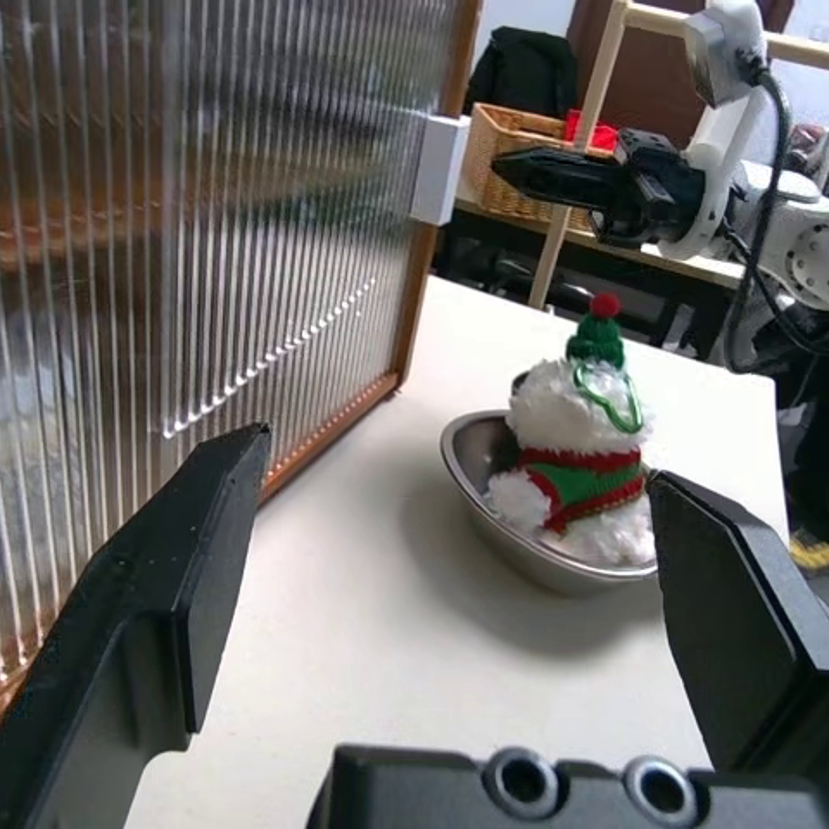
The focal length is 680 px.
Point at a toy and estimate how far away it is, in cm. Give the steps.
Location: (575, 441)
Opposite edges: (514, 438), (649, 433)
Span in pixels = √((649 − 514)² + (438 − 433)²) = 135 px
Physical span ≈ 6.6 cm
Depth = focal length × physical span / span in pixels = 680 × 6.6 / 135 = 33.2 cm
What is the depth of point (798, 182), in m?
0.384
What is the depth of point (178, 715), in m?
0.074
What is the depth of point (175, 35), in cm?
17.8
